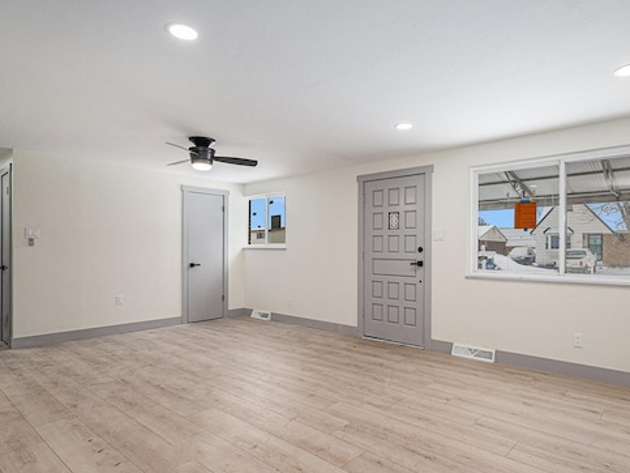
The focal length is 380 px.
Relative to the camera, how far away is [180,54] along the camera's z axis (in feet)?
8.59

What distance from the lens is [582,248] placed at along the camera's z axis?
365 cm

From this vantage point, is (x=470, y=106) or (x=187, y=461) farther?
(x=470, y=106)

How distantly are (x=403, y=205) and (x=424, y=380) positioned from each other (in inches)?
93.7

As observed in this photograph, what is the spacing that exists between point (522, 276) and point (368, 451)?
2.70m

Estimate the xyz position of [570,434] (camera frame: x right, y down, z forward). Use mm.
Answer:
(1783, 1377, 2437)

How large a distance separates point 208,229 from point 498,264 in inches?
194

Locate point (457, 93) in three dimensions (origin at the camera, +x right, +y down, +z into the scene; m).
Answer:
(1.15, -1.14, 3.01)

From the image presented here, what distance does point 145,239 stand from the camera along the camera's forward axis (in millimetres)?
6336

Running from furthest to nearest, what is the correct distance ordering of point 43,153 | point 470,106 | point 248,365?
point 43,153 > point 248,365 > point 470,106

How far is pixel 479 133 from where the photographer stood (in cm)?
400

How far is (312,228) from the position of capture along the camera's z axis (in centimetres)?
633

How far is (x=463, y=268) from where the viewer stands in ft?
14.6

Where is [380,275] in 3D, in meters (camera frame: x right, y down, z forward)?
(0.95, 0.55, 5.36)

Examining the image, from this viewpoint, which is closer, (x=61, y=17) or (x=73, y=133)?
(x=61, y=17)

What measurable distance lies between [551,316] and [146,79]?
426cm

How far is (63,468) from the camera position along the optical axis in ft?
7.66

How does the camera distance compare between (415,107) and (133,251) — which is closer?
(415,107)

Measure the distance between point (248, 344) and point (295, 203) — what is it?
2.54 m

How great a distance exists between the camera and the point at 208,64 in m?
2.74

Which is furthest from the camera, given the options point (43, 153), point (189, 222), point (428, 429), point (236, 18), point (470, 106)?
point (189, 222)

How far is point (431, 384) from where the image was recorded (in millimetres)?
3476

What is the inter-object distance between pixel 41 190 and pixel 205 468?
4.77m
